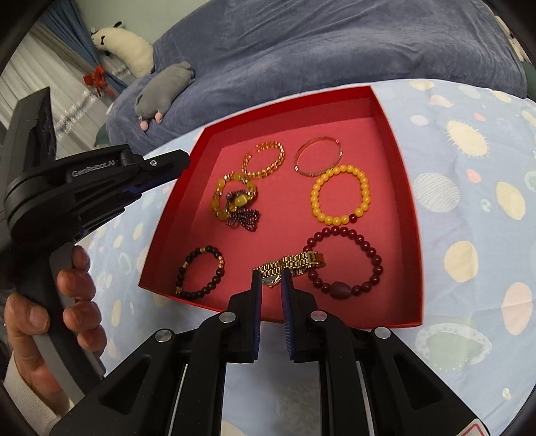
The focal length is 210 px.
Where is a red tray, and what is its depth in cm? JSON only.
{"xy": [350, 115], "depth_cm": 22.1}
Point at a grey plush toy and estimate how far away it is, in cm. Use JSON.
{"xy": [153, 102], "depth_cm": 82.0}
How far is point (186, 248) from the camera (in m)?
0.241
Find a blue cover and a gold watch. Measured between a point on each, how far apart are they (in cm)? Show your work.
Blue cover: pixel (250, 52), depth ≈ 80.0 cm
Gold watch: pixel (298, 264), depth ≈ 16.2 cm
Difference in the image plane ≈ 94.4 cm
Depth difference = 80.0 − 16.2 = 63.8 cm
Total distance = √(difference in the image plane² + depth difference²) = √(94.4² + 63.8²) = 113.9 cm
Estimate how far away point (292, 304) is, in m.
0.089
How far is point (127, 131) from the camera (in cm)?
89.2
